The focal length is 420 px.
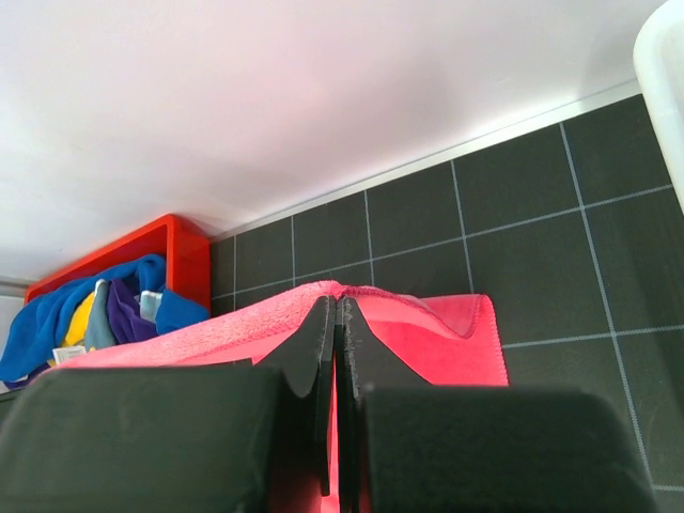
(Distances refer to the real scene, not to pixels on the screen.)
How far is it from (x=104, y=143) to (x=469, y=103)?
34.9 centimetres

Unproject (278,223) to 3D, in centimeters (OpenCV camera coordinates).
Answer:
(-8.6, -4.2, 55.2)

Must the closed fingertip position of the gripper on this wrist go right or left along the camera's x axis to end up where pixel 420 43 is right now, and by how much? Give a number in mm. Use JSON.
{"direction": "right", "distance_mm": 61}

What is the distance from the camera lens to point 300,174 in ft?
1.57

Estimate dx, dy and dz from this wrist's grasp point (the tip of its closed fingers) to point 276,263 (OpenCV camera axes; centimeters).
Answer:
(-8.4, -0.8, 39.0)

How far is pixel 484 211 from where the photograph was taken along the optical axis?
403mm

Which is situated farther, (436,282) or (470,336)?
(436,282)

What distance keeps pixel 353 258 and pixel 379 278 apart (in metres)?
0.04

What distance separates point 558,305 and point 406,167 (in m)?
0.21

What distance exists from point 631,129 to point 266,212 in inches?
16.06

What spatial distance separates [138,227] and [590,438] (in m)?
0.64

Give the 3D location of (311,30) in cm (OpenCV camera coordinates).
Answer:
(-2.3, -16.0, 29.5)

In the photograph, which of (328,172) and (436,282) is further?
(328,172)

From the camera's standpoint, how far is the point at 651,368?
0.31m

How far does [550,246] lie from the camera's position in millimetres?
364

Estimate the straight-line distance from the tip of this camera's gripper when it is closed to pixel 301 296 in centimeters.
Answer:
2.9

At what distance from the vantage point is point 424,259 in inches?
16.83

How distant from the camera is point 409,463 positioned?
0.03m

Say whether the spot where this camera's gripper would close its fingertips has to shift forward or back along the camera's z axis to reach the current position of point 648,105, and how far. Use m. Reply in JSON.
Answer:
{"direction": "forward", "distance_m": 0.106}

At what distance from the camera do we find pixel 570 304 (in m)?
0.35

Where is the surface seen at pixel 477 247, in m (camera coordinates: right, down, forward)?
(0.128, -0.008, 0.401)

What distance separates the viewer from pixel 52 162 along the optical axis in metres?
0.43

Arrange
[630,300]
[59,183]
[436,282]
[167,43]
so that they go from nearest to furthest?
[167,43] → [630,300] → [436,282] → [59,183]

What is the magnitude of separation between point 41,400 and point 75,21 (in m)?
0.34

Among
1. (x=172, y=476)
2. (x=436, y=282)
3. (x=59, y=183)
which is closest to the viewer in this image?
(x=172, y=476)

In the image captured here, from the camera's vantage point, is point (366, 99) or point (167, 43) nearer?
point (167, 43)

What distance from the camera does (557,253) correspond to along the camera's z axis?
360 mm
